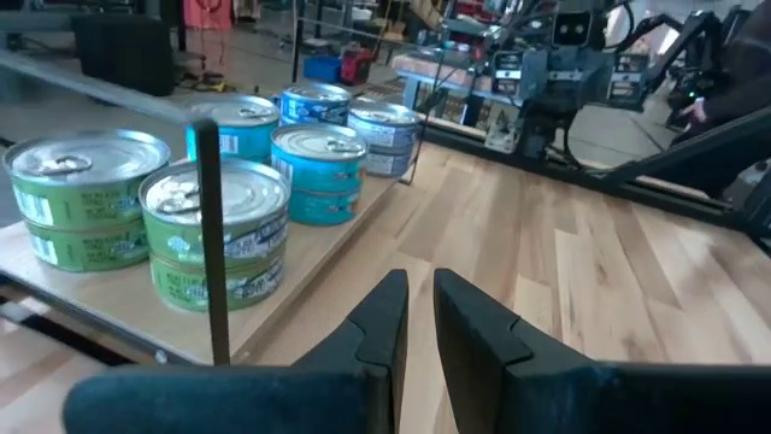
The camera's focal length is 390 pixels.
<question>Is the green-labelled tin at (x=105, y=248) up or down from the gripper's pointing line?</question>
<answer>down</answer>
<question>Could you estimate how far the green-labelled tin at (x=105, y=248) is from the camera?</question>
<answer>24.1 centimetres</answer>
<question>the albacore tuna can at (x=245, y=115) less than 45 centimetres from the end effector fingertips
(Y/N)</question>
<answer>Y</answer>
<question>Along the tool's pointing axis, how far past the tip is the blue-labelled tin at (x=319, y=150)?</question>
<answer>22.8 centimetres</answer>
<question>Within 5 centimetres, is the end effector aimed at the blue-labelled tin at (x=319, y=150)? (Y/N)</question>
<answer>N</answer>
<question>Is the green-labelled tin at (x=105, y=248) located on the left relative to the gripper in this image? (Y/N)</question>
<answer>Y</answer>
